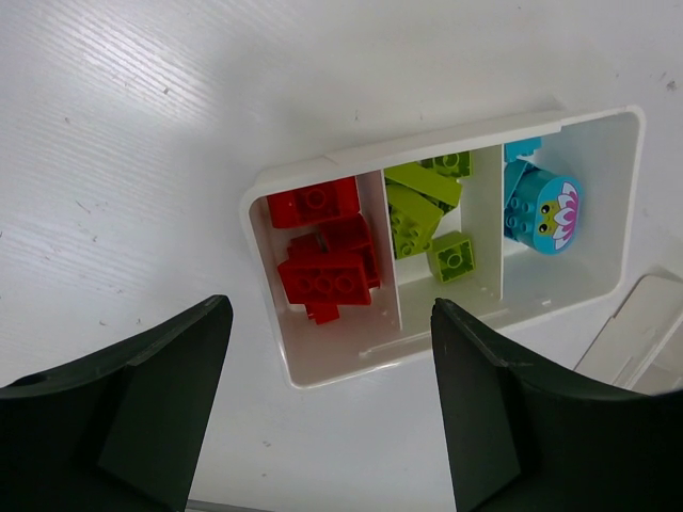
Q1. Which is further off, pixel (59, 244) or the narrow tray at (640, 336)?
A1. Looks like the narrow tray at (640, 336).

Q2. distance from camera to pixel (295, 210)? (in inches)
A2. Approximately 10.9 inches.

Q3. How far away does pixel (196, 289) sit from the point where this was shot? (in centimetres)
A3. Estimated at 33.0 centimetres.

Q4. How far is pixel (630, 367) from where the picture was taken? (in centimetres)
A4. That's 42.1 centimetres.

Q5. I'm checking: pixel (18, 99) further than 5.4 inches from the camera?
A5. yes

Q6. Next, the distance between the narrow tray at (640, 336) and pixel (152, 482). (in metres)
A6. It comes to 0.481 metres.

